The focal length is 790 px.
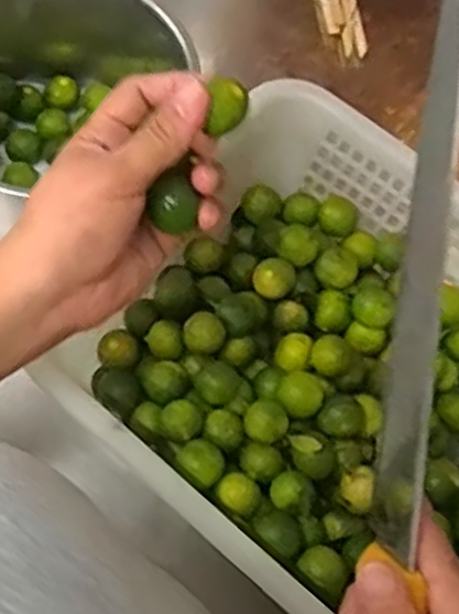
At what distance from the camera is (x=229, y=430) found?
45.8 cm

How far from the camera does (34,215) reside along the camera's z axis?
1.102 feet

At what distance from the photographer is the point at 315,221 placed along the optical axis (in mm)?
547

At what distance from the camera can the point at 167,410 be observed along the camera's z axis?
1.488ft

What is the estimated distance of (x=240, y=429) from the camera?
46.0cm

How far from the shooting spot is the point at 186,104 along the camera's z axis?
13.22 inches

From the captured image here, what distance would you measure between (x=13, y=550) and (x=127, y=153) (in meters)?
0.179

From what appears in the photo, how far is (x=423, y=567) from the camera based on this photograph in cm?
30.7

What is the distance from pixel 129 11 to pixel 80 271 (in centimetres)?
29.8

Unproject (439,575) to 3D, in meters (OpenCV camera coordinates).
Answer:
(0.076, 0.100, 0.305)

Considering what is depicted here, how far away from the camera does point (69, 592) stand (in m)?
0.217

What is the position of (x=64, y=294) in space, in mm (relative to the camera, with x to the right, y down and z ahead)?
(-73, -5, 339)

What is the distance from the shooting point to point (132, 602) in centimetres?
23.0

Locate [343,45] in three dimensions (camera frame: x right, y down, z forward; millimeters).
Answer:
(94, -220, 676)
